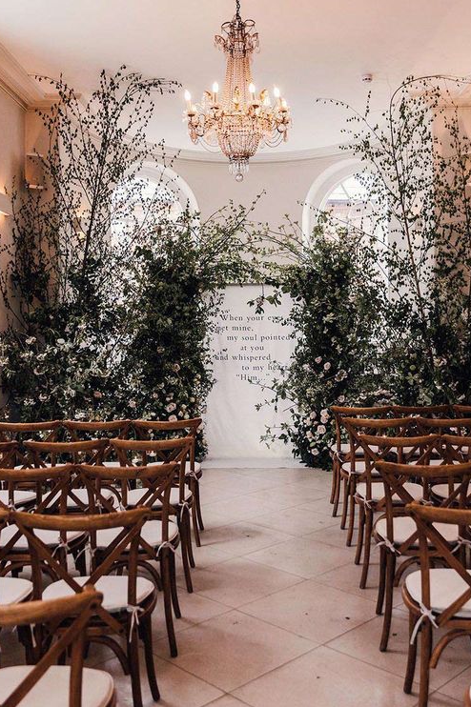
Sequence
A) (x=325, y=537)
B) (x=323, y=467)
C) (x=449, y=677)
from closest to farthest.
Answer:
(x=449, y=677) → (x=325, y=537) → (x=323, y=467)

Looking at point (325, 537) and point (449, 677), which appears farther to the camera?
point (325, 537)

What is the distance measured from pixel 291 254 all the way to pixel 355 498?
15.9 ft

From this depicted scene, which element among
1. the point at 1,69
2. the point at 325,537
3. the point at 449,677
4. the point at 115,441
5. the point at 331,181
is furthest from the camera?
the point at 331,181

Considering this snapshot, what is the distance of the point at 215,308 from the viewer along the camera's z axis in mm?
7364

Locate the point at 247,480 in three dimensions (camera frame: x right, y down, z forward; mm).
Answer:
(116, 1203, 6813)

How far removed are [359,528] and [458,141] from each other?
4.03 metres

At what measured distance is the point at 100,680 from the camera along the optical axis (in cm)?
209

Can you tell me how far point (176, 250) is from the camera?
665 cm

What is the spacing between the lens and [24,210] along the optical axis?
6633 millimetres

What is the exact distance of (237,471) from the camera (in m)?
7.26

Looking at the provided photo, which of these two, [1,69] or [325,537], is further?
[1,69]

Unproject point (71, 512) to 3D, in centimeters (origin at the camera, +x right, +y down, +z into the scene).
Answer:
(-91, 87, 401)

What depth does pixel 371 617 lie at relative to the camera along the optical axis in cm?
361

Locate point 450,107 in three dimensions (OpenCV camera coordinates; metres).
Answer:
(2.10, -2.40, 6.71)

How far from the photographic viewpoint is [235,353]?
790 cm

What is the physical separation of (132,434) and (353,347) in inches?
117

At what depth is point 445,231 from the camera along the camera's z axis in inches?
254

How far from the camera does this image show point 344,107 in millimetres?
7596

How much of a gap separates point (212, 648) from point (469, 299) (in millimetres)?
3945

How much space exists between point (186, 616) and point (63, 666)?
159cm

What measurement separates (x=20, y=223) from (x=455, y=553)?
196 inches

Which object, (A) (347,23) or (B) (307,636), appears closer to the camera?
(B) (307,636)
